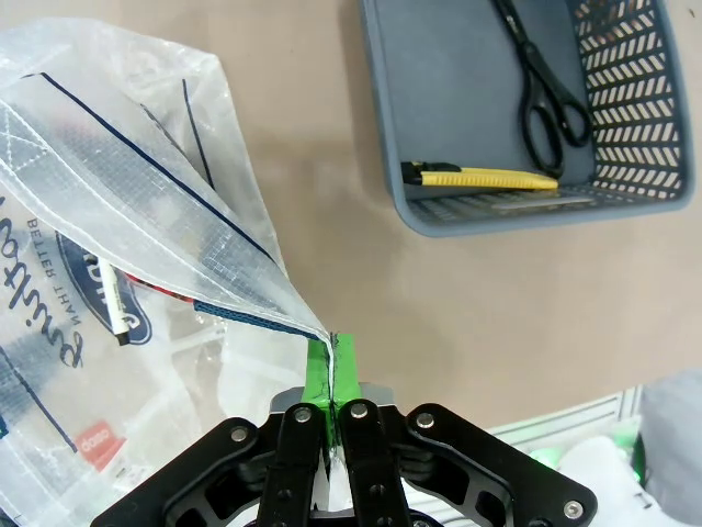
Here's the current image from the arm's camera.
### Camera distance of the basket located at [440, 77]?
31.3 cm

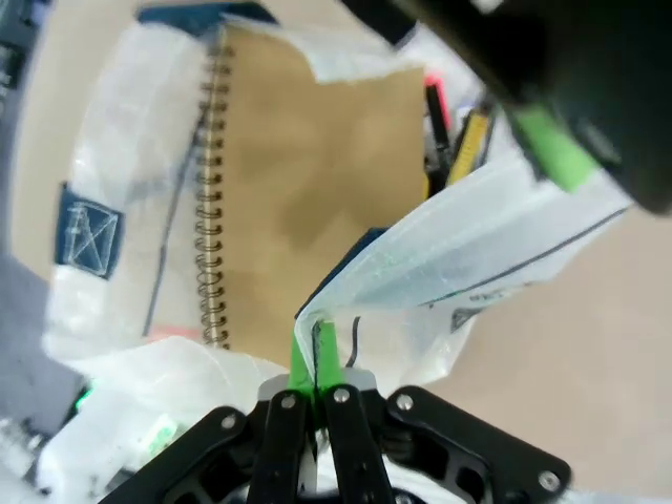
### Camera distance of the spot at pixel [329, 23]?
30.4 cm

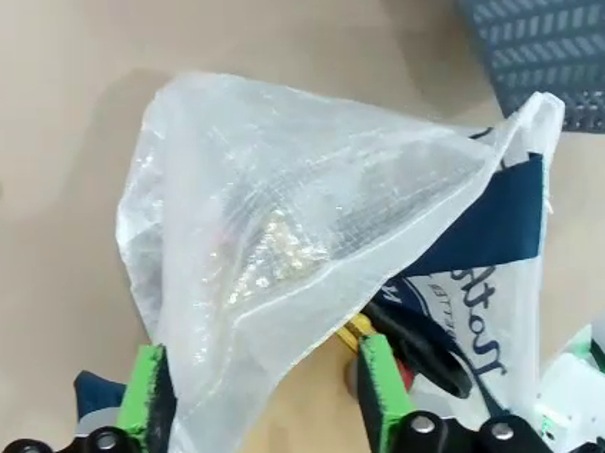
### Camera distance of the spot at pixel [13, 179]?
27.9 cm

